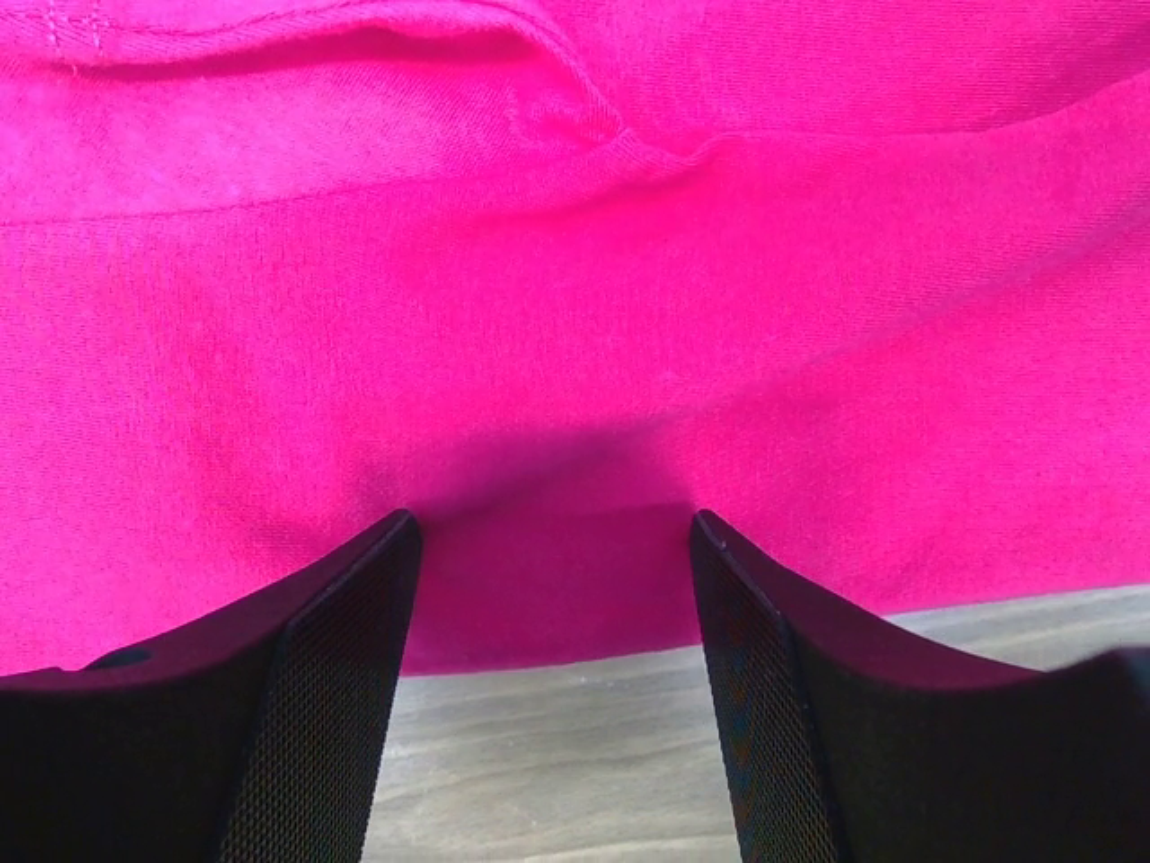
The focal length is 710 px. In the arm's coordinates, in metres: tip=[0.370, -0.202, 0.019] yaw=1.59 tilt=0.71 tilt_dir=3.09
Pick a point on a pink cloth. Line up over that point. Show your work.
Pink cloth: pixel (552, 277)
Spot straight below the gripper: (552, 511)
Offset right in the image ≈ 0.001 m
Offset up in the image ≈ 0.050 m
Image right, in the arm's axes = (cos(yaw), sin(yaw)) = (cos(1.59), sin(1.59)) = (-0.019, 1.000)
Image up, in the arm's axes = (-sin(yaw), cos(yaw)) = (-1.000, -0.019)
Move = offset right · image right + offset up · image up = 0.001 · (-0.019, 1.000) + 0.050 · (-1.000, -0.019) = (-0.050, 0.000) m
New position = tip + move = (0.370, -0.202) + (-0.050, 0.000) = (0.320, -0.202) m
Distance to move = √((-0.050)² + 0.000²) = 0.050 m
Lined up before the move (within 0.02 m)? 0.050 ≥ 0.02, so no
